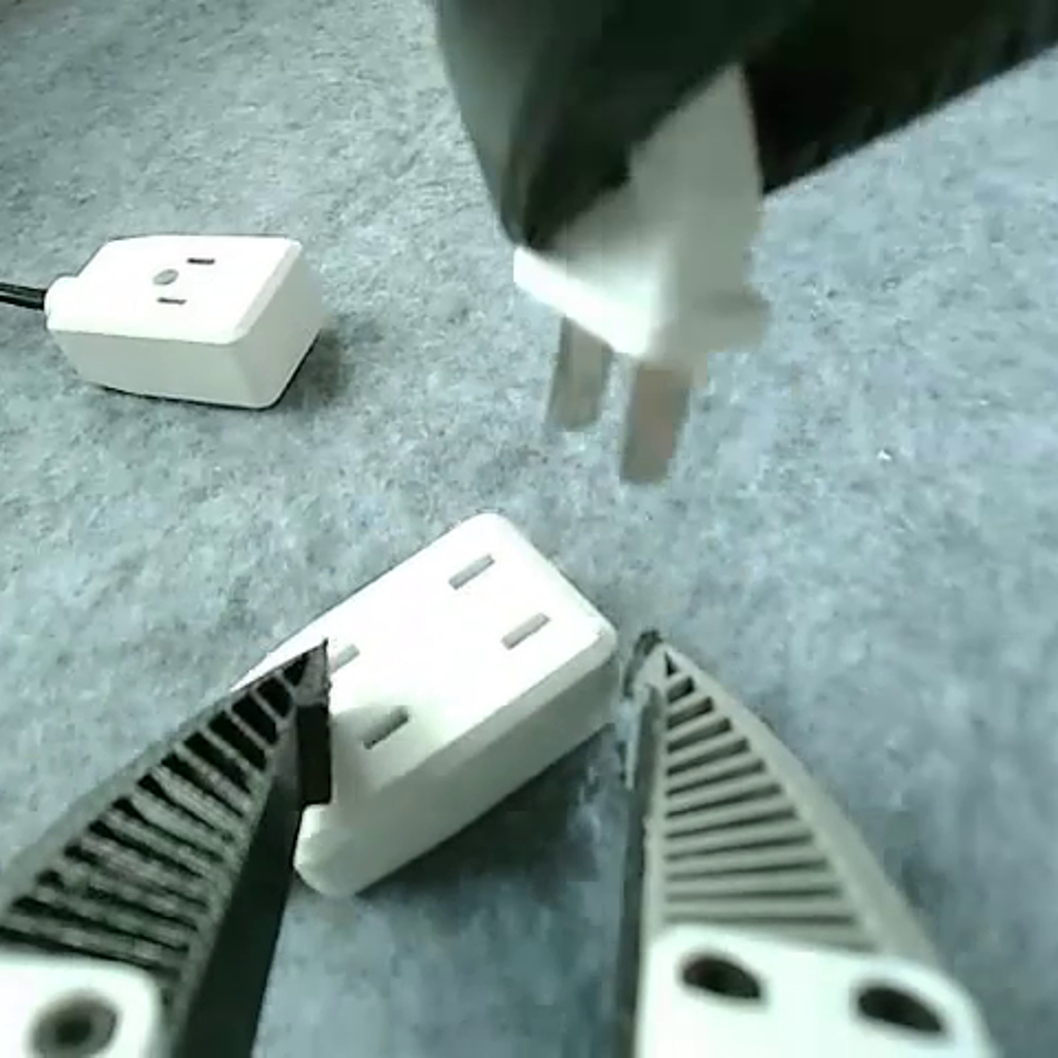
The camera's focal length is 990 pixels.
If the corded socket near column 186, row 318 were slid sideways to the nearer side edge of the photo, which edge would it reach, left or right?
Left.
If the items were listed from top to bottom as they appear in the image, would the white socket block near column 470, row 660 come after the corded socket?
Yes.
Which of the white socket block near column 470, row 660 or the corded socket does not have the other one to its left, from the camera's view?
The corded socket.
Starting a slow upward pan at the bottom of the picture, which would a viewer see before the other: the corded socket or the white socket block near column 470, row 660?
The white socket block.
